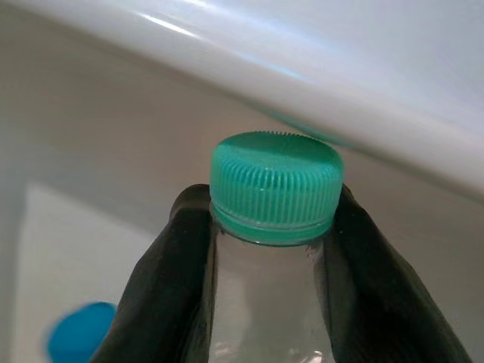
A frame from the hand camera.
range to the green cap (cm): 6.0
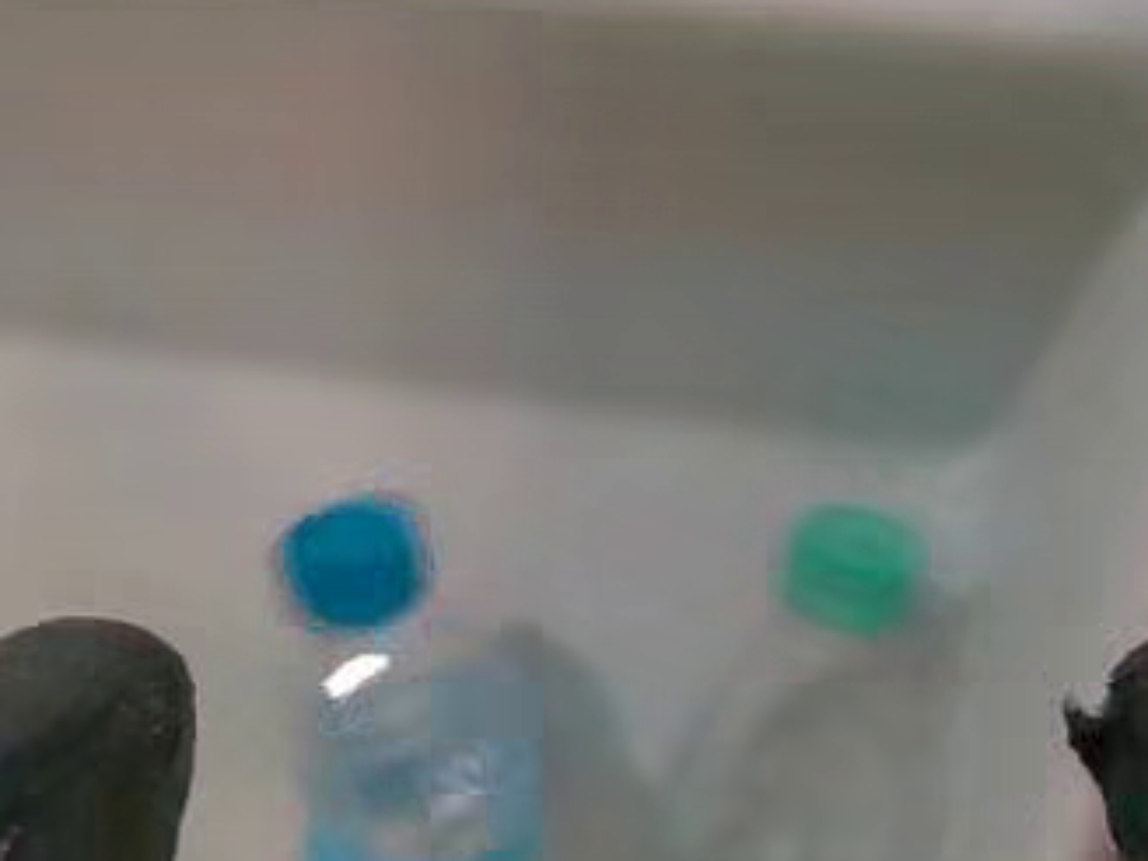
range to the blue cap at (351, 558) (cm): 28.3
